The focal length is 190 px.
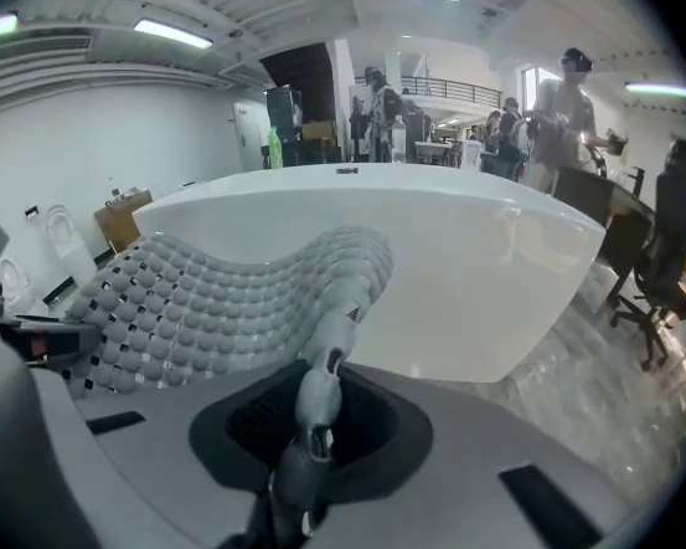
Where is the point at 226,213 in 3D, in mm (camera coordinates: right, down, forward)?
(-246, -132, 339)

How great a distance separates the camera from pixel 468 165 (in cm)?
68.7

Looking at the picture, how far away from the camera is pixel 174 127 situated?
1622mm

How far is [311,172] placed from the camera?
75.1 cm

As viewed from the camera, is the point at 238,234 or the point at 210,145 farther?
the point at 210,145

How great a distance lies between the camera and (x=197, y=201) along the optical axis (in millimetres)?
338

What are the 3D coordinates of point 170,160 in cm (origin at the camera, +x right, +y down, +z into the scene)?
(-244.6, -165.9, 176.5)

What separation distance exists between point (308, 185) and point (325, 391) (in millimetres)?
295

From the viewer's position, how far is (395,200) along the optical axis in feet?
0.89

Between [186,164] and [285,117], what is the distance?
5.616ft

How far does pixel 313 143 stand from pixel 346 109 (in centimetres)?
93.9

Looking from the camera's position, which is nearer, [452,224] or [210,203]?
[452,224]

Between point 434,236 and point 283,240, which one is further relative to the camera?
point 283,240

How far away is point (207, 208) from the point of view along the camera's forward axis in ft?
1.12

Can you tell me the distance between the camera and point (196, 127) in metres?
1.96

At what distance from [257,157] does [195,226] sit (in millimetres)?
4045

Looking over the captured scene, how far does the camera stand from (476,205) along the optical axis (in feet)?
0.81

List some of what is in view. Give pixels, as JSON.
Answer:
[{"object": "mat", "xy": [212, 297]}, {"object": "bathtub", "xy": [485, 271]}]
